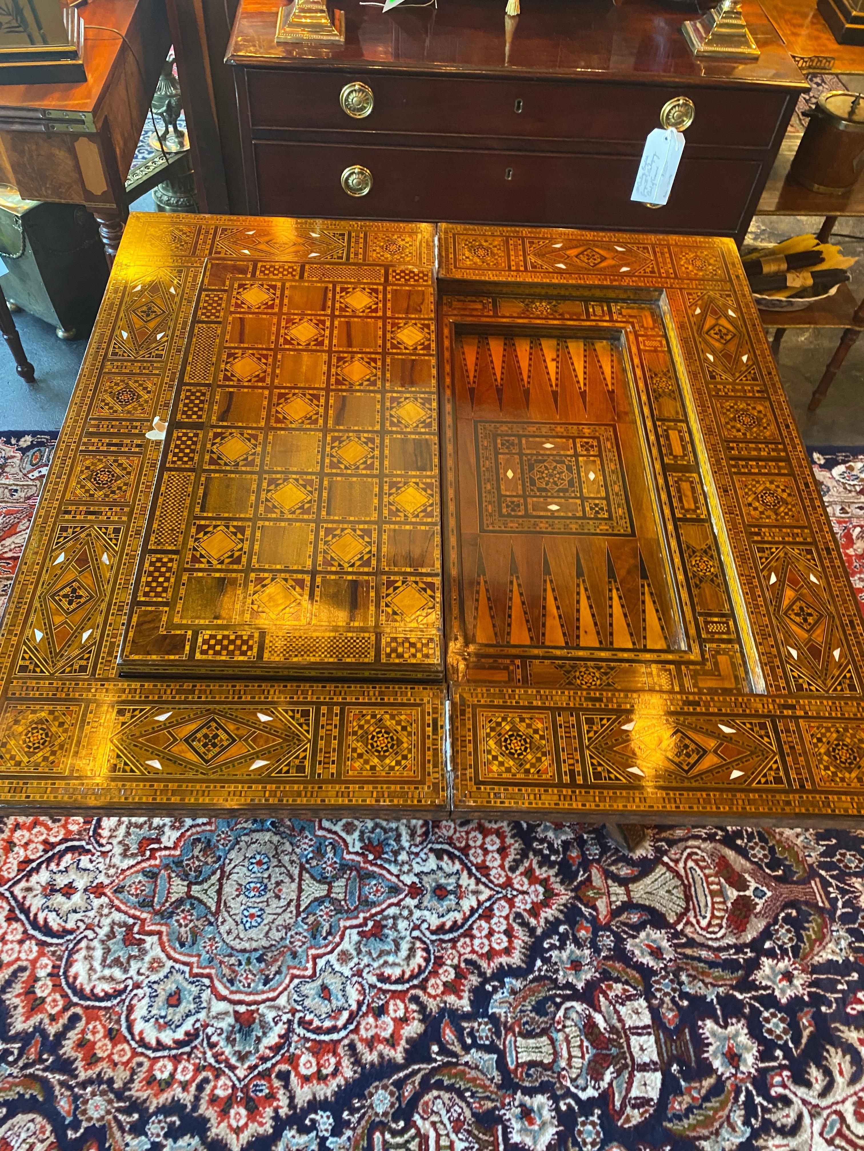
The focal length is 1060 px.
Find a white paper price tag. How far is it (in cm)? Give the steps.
Position in the image: (658, 166)
Opposite edges: (645, 203), (671, 128)
Apparent size = sqrt((671 - 645)^2 + (203 - 128)^2) = 79 px
Actual size ≈ 11.7 cm
Depth = focal length * actual size / apparent size = 1060 * 11.7 / 79 = 157.0 cm
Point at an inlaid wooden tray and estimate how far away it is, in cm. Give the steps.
Position in the image: (296, 481)
Opposite edges: (269, 671), (331, 267)
Apparent size = sqrt((331 - 269)^2 + (671 - 267)^2) = 409 px
Actual size ≈ 46.3 cm
Depth = focal length * actual size / apparent size = 1060 * 46.3 / 409 = 120.0 cm
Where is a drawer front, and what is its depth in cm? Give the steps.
Position in the image: (509, 106)
Opposite edges: (251, 97), (781, 115)
Apparent size = sqrt((781 - 251)^2 + (115 - 97)^2) = 530 px
Actual size ≈ 79.0 cm
Depth = focal length * actual size / apparent size = 1060 * 79.0 / 530 = 158.0 cm
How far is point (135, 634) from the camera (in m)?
1.10
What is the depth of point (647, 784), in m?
1.06
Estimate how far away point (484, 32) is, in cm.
159.1
